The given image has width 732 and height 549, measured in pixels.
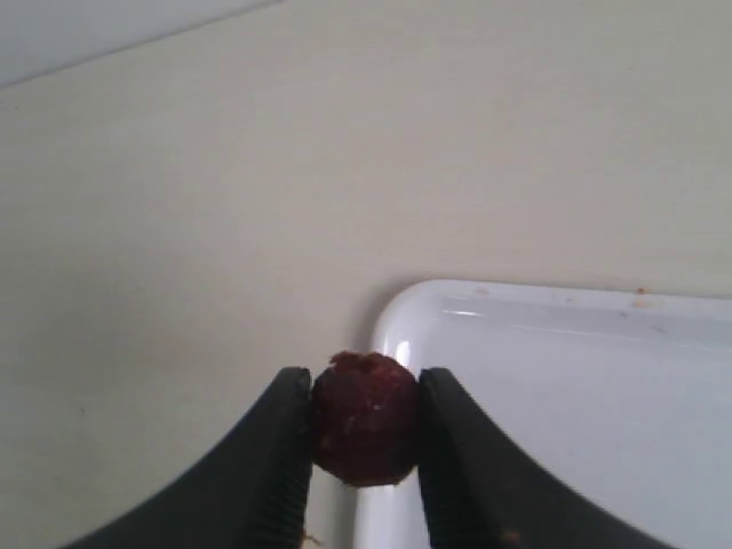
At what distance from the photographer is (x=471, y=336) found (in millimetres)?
233

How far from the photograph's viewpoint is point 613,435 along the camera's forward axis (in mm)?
201

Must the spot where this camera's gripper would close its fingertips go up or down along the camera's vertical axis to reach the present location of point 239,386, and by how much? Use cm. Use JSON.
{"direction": "down", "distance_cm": 3.8}

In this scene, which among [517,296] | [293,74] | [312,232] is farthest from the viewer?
[293,74]

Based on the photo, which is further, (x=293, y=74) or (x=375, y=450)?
(x=293, y=74)

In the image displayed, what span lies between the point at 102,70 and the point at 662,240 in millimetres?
377

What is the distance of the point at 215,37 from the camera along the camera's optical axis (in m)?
0.349

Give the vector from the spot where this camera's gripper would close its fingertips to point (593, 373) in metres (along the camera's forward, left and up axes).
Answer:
(0.087, -0.084, -0.013)

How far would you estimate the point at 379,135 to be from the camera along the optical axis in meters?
0.276

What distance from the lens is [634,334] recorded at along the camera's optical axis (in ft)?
0.663

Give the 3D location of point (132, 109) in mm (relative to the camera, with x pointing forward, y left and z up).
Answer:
(380, 155, 95)

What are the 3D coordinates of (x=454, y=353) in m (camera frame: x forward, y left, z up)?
(0.235, -0.038, -0.043)

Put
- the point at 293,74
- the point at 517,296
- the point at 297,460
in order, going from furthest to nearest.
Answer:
1. the point at 293,74
2. the point at 517,296
3. the point at 297,460

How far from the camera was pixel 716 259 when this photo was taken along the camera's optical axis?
0.643 feet

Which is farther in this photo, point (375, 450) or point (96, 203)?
point (96, 203)

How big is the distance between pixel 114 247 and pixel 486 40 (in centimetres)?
25.9

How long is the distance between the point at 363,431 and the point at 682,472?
14.2 centimetres

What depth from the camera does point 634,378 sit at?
7.90 inches

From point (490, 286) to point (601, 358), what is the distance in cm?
4.8

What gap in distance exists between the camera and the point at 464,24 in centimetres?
26.1

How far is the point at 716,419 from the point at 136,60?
0.384 m

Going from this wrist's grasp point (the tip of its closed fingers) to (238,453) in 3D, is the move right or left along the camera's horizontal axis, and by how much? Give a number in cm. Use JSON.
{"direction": "left", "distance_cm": 1.8}

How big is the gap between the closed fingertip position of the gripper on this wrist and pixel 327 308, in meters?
0.156

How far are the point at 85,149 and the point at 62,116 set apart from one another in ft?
0.150

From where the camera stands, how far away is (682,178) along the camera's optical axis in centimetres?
20.5

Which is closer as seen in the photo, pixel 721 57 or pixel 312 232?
pixel 721 57

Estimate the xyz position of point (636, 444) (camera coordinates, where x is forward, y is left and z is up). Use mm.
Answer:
(197, -94, -67)
